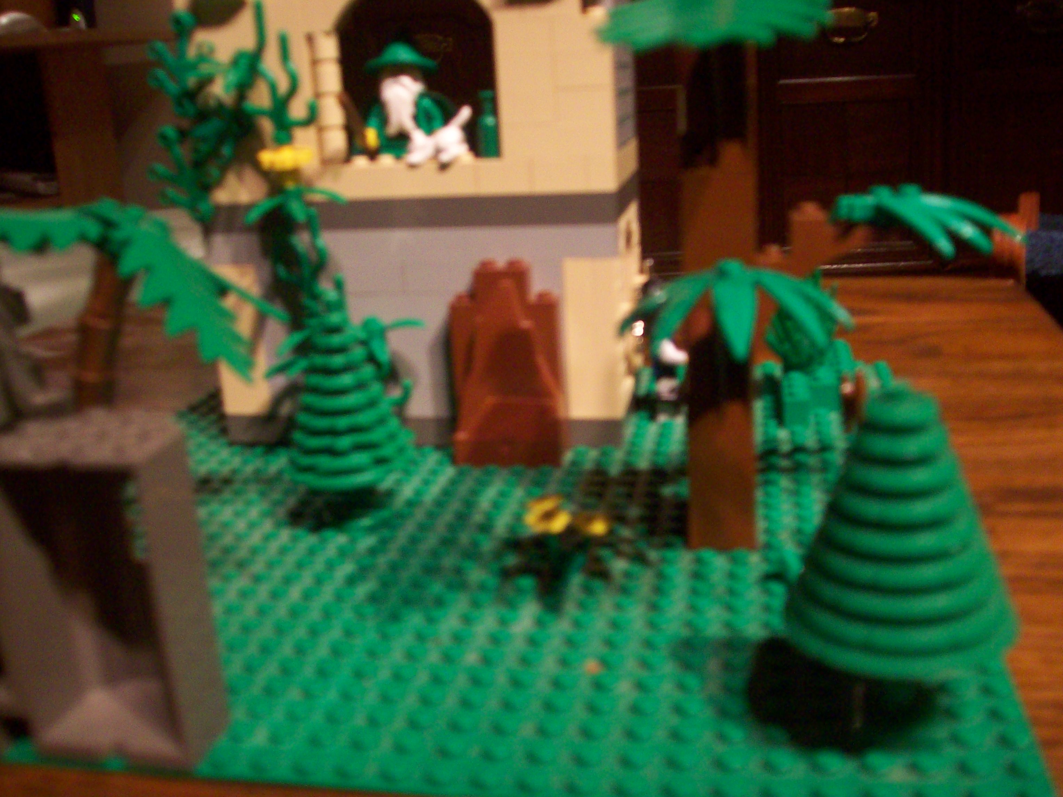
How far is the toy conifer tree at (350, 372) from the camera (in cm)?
29.1
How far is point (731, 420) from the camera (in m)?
0.226
